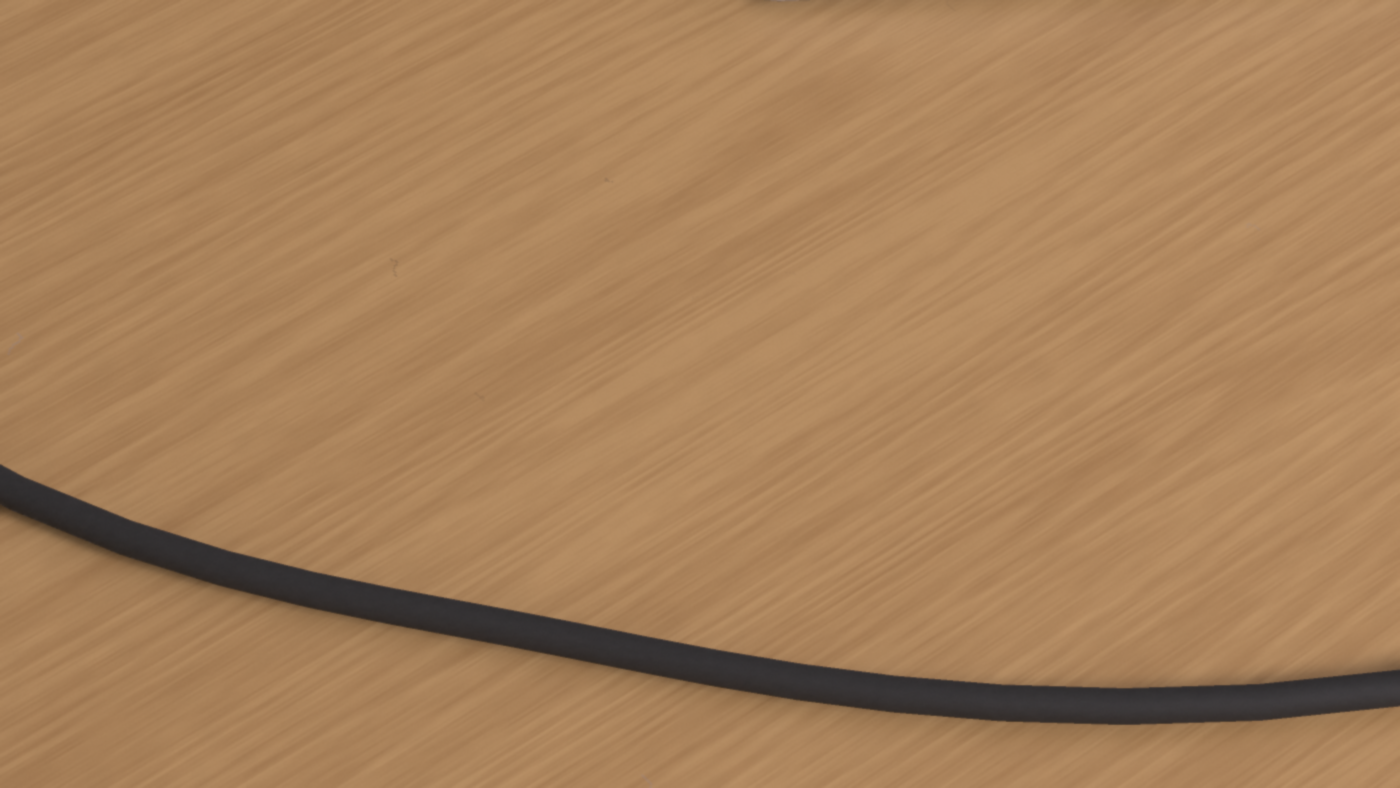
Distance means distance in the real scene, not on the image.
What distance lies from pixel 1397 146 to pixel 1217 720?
113mm

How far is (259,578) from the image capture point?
21.40 inches

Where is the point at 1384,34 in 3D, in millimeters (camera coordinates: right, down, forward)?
(103, -54, 625)

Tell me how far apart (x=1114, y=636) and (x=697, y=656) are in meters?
0.06

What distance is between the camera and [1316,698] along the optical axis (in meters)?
0.54

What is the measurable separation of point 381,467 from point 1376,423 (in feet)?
0.45

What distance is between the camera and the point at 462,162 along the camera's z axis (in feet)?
1.97

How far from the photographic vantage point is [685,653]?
1.763 feet

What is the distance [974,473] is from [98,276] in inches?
4.96

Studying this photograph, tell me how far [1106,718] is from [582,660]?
6.8cm

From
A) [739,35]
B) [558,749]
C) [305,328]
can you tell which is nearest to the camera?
[558,749]

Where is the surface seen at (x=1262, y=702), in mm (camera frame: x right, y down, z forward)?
(73, 40, 536)

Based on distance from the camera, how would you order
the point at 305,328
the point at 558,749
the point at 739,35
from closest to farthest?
the point at 558,749
the point at 305,328
the point at 739,35

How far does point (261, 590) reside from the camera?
1.785 feet

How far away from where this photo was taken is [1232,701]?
21.11 inches

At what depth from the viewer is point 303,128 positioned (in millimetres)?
604

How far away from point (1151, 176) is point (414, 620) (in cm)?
13.5

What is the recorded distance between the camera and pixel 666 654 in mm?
537

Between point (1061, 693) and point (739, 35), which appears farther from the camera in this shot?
point (739, 35)

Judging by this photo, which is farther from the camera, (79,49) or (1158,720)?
(79,49)

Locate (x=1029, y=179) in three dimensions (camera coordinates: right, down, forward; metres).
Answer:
(0.048, -0.031, 0.603)

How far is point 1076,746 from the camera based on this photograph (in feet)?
1.76
